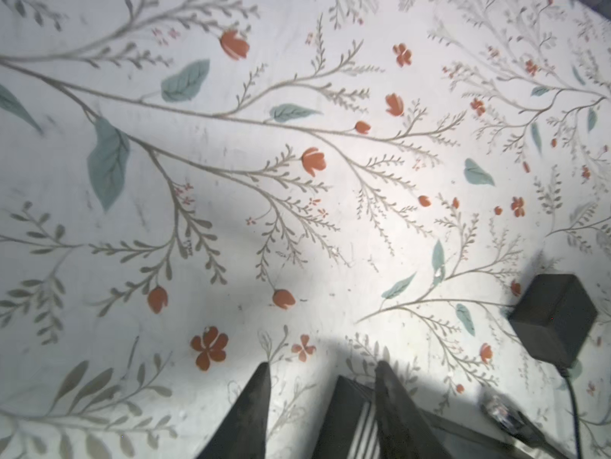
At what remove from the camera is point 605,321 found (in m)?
0.206

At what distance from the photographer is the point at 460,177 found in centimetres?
18.2

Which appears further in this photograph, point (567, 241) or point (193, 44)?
point (567, 241)

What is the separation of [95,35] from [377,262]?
0.179 metres

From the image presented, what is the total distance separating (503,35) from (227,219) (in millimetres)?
281

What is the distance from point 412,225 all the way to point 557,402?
0.170 meters

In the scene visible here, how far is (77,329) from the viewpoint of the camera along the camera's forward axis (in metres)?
0.112

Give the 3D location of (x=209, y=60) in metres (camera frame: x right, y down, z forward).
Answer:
(-0.051, -0.085, 0.143)

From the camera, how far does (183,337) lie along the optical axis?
0.122 meters

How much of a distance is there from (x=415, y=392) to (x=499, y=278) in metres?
0.100

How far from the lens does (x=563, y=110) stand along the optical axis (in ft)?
0.754

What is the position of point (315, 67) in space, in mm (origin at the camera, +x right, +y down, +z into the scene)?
(7, -94, 160)

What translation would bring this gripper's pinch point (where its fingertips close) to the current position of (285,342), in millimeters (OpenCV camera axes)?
(-16, 3, 39)

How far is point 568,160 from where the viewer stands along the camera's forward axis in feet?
0.724

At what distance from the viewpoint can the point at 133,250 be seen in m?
0.121

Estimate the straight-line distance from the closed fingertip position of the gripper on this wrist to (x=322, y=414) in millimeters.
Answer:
55

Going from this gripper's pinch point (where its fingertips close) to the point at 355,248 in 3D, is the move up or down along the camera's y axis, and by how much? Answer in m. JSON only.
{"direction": "up", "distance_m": 0.040}

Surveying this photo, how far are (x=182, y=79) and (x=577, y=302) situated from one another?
0.907 ft

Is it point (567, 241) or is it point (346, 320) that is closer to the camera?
point (346, 320)

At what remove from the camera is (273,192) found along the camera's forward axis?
0.467ft

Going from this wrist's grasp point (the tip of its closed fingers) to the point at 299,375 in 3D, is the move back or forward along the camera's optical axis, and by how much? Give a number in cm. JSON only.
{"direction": "forward", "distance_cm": 3.9}

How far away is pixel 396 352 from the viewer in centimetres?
14.9

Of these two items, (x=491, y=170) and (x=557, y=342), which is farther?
(x=491, y=170)

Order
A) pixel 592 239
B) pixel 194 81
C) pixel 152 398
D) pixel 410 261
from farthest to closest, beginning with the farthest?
pixel 592 239 → pixel 410 261 → pixel 194 81 → pixel 152 398

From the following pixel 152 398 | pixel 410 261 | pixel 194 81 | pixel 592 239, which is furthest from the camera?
pixel 592 239

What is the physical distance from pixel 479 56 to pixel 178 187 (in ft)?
0.821

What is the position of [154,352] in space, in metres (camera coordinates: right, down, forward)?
(-0.066, 0.050, 0.118)
